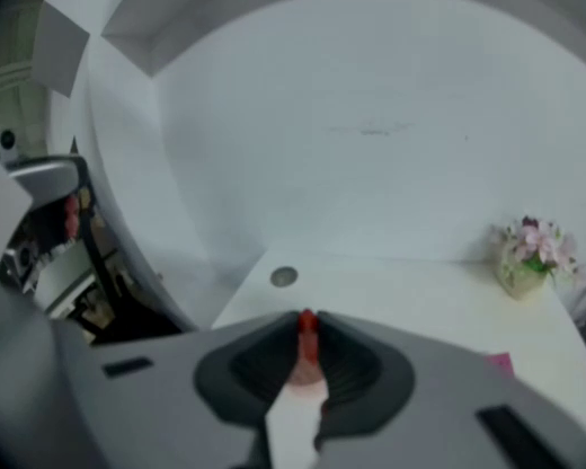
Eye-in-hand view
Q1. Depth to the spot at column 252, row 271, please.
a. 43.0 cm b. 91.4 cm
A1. a

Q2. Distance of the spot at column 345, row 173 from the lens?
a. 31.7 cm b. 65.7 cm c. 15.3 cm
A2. a

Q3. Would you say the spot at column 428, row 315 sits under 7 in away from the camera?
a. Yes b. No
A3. b

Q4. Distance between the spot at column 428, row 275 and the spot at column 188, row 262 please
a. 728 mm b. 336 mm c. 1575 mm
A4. a

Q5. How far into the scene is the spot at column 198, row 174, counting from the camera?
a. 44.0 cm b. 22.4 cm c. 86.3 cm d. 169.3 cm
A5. a

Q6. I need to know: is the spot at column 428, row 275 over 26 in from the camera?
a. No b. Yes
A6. a

